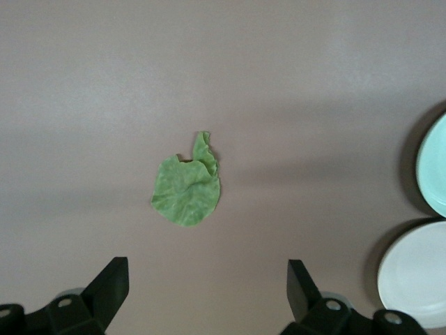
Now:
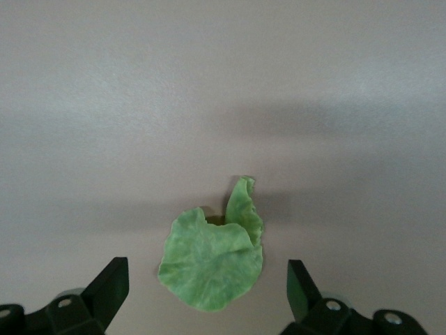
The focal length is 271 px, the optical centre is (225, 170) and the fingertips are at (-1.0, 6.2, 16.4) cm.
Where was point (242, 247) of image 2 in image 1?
[204, 177]
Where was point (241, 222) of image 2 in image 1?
[201, 159]
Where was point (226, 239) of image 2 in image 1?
[192, 171]
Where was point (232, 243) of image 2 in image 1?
[196, 175]
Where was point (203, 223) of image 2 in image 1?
[178, 164]
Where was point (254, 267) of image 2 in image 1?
[214, 192]
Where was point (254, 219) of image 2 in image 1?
[210, 158]
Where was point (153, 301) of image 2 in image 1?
[149, 222]
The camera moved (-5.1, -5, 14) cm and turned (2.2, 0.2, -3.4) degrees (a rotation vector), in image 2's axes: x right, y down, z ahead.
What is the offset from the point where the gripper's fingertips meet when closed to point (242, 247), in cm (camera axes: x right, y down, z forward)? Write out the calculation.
Match in image 1: (204, 177)
Lens distortion: small
Without the rotation = (204, 177) rotated by (-2.2, -0.2, 3.4) degrees = (202, 186)
Parallax in y = 186 - 247 = -61 px
Pixels from centre = 186 - 170 = 16 px
Depth = (focal length * move down - pixels from centre * move ahead) / parallax = (271 * (-5) - 16 * 14) / (-61) = (-1355 - 224) / (-61) = -1579 / (-61) = 25.9 cm
Right of the camera = (x - centre x) * depth / focal length = (242 - 225) * 25.9 / 271 = 1.6 cm
Down from the camera = (y - centre y) * depth / focal length = (247 - 170) * 25.9 / 271 = 7.4 cm
Offset = (right, down, depth) - fingertips = (1.6, 7.4, 25.9) - (-1.0, 6.2, 16.4) = (2.6, 1.2, 9.5) cm
Between the fingers? no
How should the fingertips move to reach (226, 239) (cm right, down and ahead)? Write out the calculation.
Match in image 1: (192, 171)
Lens distortion: small
Without the rotation = (192, 171) rotated by (-2.2, -0.2, 3.4) degrees = (191, 179)
Parallax in y = 179 - 239 = -60 px
Pixels from centre = 179 - 170 = 9 px
Depth = (focal length * move down - pixels from centre * move ahead) / parallax = (271 * (-5) - 9 * 14) / (-60) = (-1355 - 126) / (-60) = -1481 / (-60) = 24.7 cm
Right of the camera = (x - centre x) * depth / focal length = (226 - 225) * 24.7 / 271 = 0.1 cm
Down from the camera = (y - centre y) * depth / focal length = (239 - 170) * 24.7 / 271 = 6.3 cm
Offset = (right, down, depth) - fingertips = (0.1, 6.3, 24.7) - (-1.0, 6.2, 16.4) = (1.1, 0.1, 8.3) cm
Between the fingers? no
